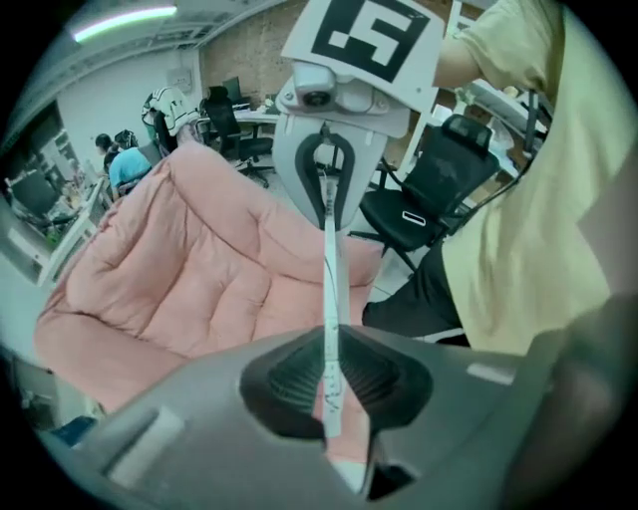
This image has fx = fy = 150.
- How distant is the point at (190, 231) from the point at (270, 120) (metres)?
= 1.897
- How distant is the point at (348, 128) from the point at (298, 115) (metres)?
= 0.041
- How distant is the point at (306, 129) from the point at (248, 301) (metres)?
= 0.498
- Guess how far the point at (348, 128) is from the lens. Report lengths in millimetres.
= 98
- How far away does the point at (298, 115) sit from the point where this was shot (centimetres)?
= 9.2
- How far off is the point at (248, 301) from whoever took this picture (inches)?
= 18.0
